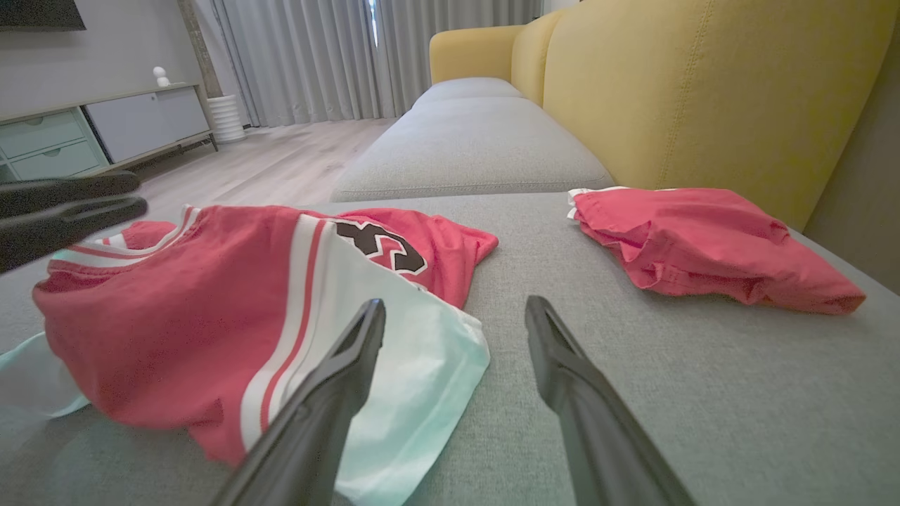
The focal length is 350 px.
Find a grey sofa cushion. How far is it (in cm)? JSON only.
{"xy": [467, 146], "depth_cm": 72.4}
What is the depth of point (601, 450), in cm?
6.8
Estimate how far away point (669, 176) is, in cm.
57.0
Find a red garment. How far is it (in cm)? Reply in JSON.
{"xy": [695, 243], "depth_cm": 23.3}
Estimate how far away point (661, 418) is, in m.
0.18
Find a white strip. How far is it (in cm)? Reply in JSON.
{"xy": [301, 241], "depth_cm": 17.5}
